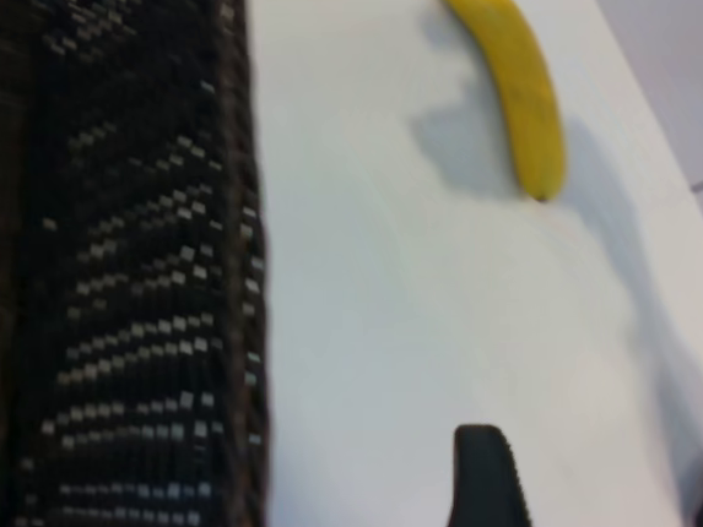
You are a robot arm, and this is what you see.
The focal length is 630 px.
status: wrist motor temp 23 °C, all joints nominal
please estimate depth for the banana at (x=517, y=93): around 37.8 centimeters
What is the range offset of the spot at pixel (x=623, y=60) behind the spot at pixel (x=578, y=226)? around 15.4 centimeters
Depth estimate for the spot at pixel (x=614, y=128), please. around 53.1 centimeters
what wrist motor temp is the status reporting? The wrist motor temp is 23 °C.
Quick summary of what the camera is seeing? A dark woven surface, likely a basket side, fills the left of a white surface, with a yellow banana at the top and a dark gripper fingertip at the bottom.
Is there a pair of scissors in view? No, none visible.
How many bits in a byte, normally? Eight bits
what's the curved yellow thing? It's a banana.
